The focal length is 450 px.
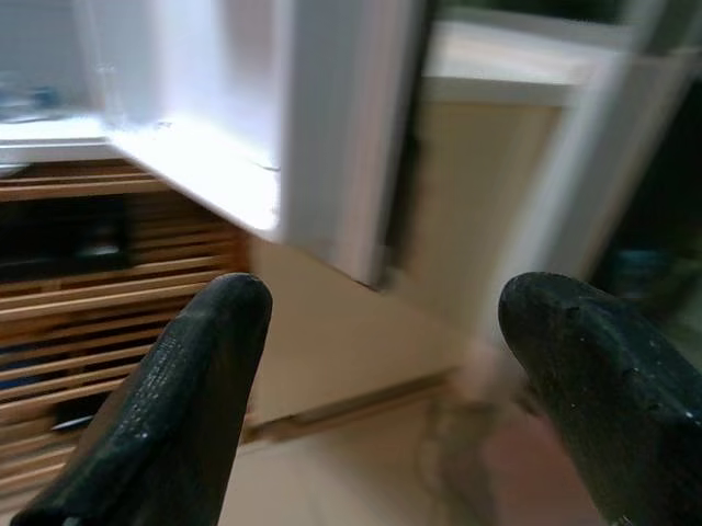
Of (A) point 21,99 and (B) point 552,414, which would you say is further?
(A) point 21,99

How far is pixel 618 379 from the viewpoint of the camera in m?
0.065

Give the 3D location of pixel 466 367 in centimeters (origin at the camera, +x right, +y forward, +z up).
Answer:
(26.6, 102.3, -25.1)

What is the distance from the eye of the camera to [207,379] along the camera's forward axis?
67mm

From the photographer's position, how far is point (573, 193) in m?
0.886

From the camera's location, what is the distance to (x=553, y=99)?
846 millimetres

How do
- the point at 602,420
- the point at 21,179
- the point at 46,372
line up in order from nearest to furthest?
the point at 602,420 < the point at 21,179 < the point at 46,372

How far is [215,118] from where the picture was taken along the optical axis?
0.442 m

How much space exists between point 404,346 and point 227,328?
0.865 metres

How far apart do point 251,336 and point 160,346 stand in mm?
26

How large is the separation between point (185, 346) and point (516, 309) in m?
0.064

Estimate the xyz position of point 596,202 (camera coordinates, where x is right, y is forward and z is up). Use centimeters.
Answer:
(50.5, 91.2, 11.7)

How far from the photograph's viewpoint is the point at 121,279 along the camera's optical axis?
0.732 metres

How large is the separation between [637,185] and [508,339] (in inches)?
34.99

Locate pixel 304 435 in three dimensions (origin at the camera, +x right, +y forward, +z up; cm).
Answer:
(-10.9, 103.3, -41.2)

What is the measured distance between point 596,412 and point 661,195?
0.931 m

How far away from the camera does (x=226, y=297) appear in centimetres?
8.5

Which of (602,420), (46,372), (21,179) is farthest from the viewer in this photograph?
(46,372)

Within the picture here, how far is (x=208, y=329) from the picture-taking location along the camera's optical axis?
0.073 meters

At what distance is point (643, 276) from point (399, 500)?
666 millimetres

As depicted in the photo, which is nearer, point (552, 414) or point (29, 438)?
point (552, 414)

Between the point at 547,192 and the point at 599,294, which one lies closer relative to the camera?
the point at 599,294

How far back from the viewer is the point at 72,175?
55.7cm
